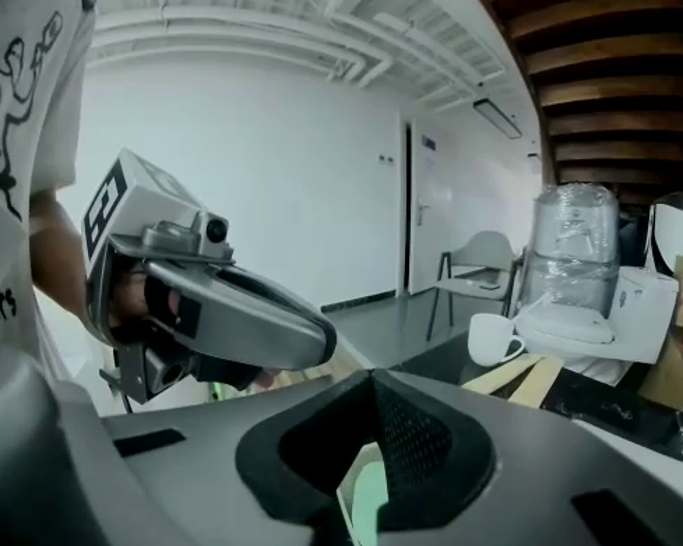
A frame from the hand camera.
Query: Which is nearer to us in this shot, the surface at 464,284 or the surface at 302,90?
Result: The surface at 464,284 is nearer.
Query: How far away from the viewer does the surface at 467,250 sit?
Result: 1.40m, roughly.
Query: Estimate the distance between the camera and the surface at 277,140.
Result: I'd estimate 1.53m.
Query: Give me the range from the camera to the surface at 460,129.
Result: About 2.27m from the camera.
